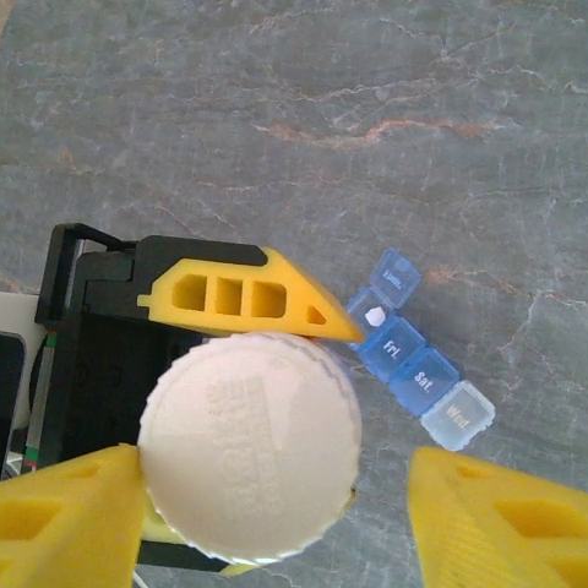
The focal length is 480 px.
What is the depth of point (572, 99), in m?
0.293
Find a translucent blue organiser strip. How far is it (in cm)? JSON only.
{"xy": [423, 379], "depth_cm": 30.4}
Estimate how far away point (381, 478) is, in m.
0.333
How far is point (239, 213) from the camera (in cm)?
39.1
